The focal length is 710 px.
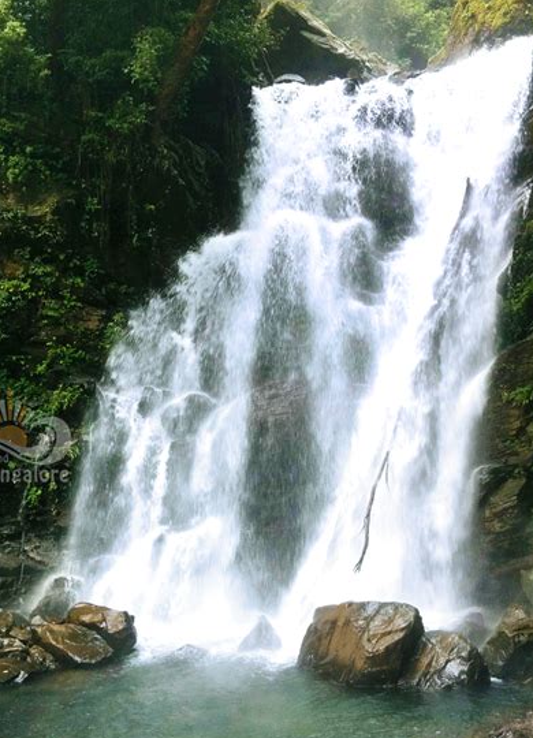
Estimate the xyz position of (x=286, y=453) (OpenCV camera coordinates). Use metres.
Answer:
(0.33, 1.42, 11.99)

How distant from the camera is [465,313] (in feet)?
40.0

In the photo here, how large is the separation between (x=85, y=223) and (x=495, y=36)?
42.1 ft

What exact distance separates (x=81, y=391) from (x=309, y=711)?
7.61m

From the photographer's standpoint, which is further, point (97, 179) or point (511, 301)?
point (97, 179)

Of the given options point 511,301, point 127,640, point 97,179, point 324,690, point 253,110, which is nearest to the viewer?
point 324,690

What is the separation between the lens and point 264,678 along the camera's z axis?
7997 mm

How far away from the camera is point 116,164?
46.2 feet

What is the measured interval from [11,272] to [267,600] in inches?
295

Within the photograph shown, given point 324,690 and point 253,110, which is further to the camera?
point 253,110

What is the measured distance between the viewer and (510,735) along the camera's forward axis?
578cm

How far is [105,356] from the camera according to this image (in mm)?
13472

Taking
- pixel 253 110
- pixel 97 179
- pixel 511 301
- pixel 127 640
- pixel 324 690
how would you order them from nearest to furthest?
pixel 324 690 < pixel 127 640 < pixel 511 301 < pixel 97 179 < pixel 253 110

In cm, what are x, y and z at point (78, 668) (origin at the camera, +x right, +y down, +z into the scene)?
(-227, 363, 854)

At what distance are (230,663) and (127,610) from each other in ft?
8.32

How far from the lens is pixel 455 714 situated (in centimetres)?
681

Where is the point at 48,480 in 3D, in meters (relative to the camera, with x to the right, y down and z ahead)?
(-3.73, 1.91, 12.21)

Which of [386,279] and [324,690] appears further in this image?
[386,279]

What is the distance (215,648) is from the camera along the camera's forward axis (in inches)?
363

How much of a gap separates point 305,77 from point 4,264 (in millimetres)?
11099

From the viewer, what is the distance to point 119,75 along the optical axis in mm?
14299

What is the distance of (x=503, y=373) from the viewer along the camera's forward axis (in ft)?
34.0

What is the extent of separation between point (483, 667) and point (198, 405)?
7.06 meters
